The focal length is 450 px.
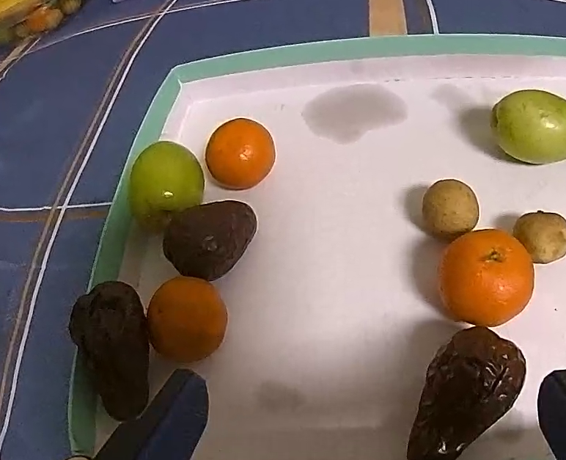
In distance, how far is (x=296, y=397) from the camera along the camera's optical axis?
0.173 meters

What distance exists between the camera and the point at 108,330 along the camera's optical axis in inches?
6.29

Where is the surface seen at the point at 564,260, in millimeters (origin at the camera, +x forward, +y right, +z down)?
(176, 127, 13)

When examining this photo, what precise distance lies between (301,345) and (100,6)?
1.571 feet

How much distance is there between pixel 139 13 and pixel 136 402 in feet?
1.277

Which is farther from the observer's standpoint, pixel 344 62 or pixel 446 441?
pixel 344 62

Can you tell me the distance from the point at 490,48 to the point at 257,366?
22.4 centimetres

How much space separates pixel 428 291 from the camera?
7.26 inches

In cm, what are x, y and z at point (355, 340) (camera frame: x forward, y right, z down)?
(18.0, 2.9, 4.6)

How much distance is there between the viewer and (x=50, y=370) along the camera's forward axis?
20.7 cm

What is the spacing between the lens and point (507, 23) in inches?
11.02

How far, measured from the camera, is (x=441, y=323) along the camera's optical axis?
6.91 inches

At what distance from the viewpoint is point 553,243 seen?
0.164 m

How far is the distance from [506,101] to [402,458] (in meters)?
0.171

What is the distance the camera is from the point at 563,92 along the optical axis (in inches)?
9.20

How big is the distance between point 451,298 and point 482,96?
5.81 inches

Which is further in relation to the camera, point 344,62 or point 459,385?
point 344,62

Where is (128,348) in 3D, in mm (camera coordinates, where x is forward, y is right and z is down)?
(162, -60, 44)

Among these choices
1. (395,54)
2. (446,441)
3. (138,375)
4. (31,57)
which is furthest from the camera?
(31,57)

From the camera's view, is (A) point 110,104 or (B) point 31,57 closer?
(A) point 110,104

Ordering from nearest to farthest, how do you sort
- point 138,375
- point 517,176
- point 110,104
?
point 138,375
point 517,176
point 110,104

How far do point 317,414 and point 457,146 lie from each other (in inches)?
6.08

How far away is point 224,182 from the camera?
22.6cm
